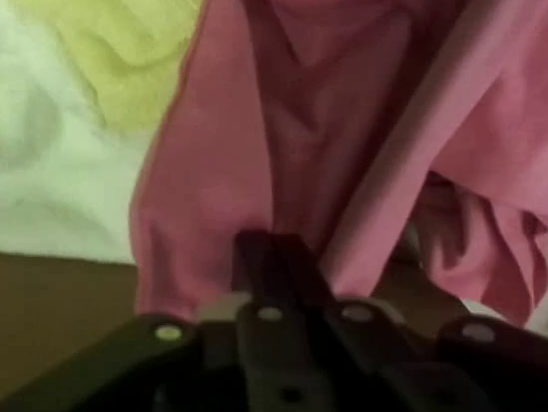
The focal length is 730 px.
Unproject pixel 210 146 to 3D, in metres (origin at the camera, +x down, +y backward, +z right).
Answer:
(-0.014, -0.167, -0.015)

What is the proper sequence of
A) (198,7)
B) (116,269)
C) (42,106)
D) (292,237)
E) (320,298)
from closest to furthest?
(320,298), (292,237), (198,7), (42,106), (116,269)

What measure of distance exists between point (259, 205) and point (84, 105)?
11.8cm

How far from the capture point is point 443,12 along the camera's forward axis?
18.6 centimetres

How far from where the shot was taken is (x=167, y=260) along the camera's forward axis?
16.8 cm

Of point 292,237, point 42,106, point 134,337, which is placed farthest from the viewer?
point 42,106

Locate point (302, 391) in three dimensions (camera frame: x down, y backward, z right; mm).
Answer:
(25, -101, 4)

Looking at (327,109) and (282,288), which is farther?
(327,109)

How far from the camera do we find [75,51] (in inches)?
9.94

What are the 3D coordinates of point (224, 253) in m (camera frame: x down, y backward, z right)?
(0.011, -0.169, -0.012)

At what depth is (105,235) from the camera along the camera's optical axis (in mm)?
284

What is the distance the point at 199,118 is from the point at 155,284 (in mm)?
40

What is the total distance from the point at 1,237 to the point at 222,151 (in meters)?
0.138

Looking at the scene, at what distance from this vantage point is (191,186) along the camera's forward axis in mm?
167

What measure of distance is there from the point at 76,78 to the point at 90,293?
80 mm

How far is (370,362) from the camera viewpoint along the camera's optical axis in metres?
0.116

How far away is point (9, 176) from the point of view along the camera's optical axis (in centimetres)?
26.2

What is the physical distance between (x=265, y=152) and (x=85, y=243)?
0.137 m

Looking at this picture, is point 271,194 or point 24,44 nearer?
point 271,194

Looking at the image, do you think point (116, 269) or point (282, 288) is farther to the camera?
point (116, 269)

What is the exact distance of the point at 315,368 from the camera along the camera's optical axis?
10.8 cm

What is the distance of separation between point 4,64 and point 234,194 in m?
0.130

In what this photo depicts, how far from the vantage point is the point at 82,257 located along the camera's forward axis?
0.284m
